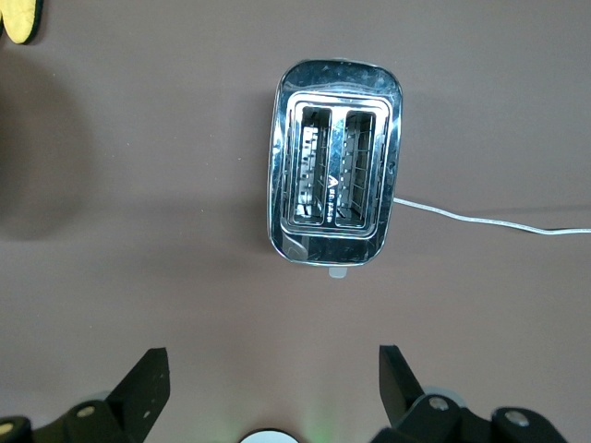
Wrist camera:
* **toaster visible:** Yes.
